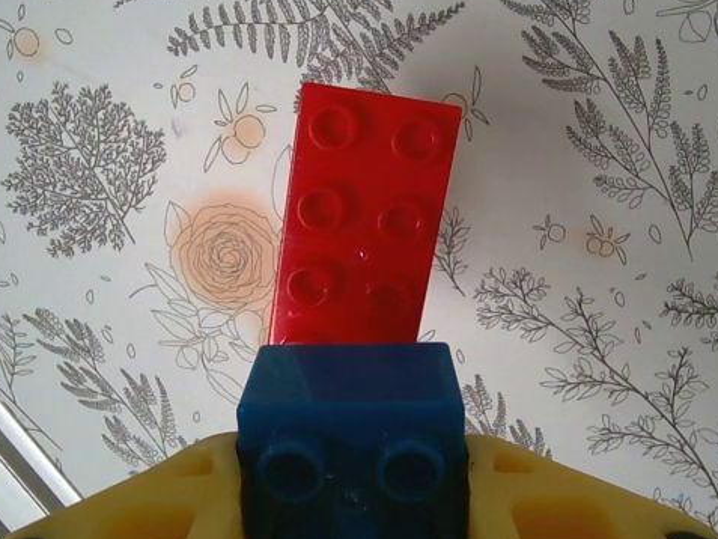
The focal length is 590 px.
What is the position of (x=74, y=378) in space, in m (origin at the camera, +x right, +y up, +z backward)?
(-0.109, -0.042, -0.223)

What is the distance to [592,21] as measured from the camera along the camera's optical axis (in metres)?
0.173

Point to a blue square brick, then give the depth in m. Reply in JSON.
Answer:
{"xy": [349, 464], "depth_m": 0.082}

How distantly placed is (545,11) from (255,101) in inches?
3.70

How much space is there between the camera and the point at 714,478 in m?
0.208

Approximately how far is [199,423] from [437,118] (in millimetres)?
159

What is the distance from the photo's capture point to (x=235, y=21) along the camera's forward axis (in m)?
0.183

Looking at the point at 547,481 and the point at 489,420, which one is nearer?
the point at 547,481

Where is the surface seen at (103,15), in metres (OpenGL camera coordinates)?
(-0.084, 0.083, -0.186)

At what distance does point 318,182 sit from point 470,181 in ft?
0.278

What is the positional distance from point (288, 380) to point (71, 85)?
158 mm

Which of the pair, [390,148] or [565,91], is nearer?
[390,148]

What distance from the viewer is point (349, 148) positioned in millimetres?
115

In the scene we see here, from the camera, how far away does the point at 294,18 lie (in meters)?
0.181

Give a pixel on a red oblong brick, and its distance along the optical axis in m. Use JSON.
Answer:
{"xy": [368, 234], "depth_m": 0.119}

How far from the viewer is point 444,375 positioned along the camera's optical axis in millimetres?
87

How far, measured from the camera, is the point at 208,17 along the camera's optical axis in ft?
0.601

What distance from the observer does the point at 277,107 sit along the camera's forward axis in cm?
18.9

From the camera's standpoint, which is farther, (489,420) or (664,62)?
(489,420)
